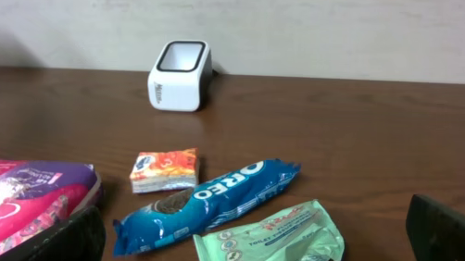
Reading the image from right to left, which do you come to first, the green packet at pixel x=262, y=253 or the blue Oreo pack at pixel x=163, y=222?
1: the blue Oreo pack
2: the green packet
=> 2
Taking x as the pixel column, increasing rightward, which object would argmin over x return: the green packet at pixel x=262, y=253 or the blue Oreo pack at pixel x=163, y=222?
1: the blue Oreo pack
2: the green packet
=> 1
